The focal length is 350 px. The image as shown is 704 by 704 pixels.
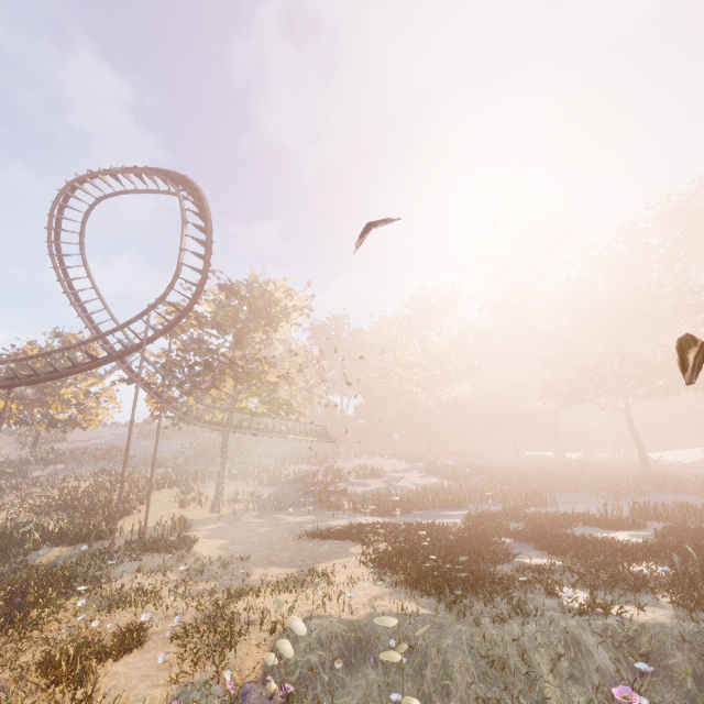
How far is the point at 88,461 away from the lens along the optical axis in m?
45.5

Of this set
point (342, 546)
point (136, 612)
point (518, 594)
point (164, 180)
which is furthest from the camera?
point (164, 180)

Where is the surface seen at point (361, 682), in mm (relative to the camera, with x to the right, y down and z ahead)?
(193, 6823, 7266)

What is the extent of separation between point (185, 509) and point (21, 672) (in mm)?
22454

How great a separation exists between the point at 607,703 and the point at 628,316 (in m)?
44.2

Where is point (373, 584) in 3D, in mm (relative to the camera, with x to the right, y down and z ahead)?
(651, 7059, 10680)

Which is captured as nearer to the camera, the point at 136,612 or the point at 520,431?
the point at 136,612

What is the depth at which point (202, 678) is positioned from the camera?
695 centimetres

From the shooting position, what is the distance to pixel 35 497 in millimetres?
30984

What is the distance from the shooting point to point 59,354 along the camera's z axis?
36.8 m

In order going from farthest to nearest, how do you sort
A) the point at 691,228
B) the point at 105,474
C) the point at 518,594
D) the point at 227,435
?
1. the point at 691,228
2. the point at 105,474
3. the point at 227,435
4. the point at 518,594

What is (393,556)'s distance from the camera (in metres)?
12.5

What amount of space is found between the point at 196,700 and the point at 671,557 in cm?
1460

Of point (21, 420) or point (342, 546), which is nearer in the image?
point (342, 546)

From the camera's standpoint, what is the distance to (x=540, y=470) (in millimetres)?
42562

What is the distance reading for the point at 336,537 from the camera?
18.0 m

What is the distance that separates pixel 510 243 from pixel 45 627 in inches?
2492

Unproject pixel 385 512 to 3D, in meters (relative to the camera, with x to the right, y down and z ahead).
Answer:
(2.45, 11.68, 25.69)

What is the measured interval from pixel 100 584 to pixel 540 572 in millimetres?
14584

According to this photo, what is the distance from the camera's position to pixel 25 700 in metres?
6.58

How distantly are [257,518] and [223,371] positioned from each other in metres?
11.3

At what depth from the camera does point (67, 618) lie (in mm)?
10500

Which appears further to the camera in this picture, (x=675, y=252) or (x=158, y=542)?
(x=675, y=252)
